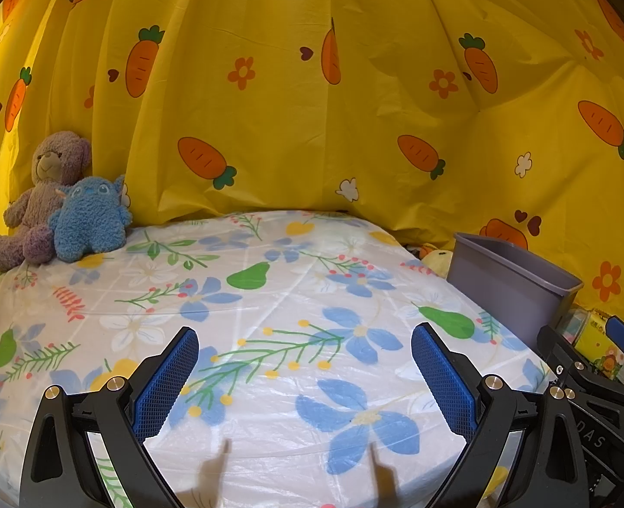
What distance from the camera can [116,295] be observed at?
0.982 feet

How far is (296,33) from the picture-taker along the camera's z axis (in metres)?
0.397

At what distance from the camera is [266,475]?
13.2 cm

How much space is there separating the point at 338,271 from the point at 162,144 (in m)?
0.429

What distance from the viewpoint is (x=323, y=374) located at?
228 millimetres

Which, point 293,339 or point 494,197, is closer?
point 293,339

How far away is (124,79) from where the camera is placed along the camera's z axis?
37.6cm

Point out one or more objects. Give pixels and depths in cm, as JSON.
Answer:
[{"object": "counter", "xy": [265, 284], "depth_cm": 37.4}]

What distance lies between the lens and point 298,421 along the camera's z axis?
18.0cm

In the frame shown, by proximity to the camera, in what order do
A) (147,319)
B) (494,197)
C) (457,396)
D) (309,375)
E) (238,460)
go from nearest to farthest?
(457,396) → (238,460) → (309,375) → (147,319) → (494,197)

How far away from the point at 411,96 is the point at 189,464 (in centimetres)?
80.5

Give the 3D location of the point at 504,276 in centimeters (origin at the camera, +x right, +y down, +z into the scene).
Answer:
(27.3, 3.1, 29.9)

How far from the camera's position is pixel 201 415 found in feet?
0.558

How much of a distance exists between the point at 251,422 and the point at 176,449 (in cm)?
6.5

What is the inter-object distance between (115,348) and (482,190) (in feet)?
2.786

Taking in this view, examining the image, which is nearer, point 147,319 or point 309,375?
point 309,375

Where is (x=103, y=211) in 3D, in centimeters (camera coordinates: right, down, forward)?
(-41.7, -8.6, 40.2)

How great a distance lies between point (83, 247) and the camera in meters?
0.373
